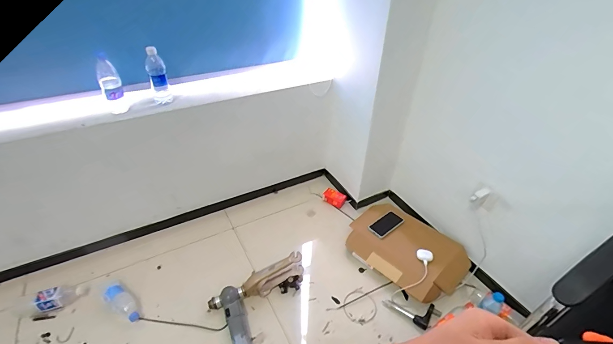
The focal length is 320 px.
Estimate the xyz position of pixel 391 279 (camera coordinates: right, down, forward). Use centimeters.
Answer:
(32.4, 41.3, 120.7)

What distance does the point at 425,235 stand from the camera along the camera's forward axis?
49.77 inches

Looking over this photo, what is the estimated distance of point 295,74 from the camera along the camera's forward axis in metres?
1.45

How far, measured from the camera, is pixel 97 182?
3.874ft

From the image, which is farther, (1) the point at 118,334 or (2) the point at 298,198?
(2) the point at 298,198

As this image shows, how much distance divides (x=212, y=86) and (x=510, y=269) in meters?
1.31

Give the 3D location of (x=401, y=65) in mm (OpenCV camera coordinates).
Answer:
(358, -401, 1191)

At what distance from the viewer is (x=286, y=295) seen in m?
1.17

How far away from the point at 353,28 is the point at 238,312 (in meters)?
1.27

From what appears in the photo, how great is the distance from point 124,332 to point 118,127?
2.262 feet

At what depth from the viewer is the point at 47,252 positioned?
119.7cm

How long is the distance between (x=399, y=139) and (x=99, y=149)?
3.854ft

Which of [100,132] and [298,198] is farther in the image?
[298,198]

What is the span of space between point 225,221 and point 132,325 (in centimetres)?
52.8

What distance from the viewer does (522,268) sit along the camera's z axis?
3.529 feet

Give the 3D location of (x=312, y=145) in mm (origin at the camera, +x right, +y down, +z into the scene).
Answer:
(36, -152, 1789)

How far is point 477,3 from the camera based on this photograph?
1.09 metres

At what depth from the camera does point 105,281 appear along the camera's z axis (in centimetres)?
114.9

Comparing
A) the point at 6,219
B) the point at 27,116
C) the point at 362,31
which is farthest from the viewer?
the point at 362,31

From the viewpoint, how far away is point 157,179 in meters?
1.30

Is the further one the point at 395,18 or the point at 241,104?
the point at 241,104

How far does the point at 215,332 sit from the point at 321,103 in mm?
1106

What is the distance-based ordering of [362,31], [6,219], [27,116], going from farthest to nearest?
1. [362,31]
2. [6,219]
3. [27,116]
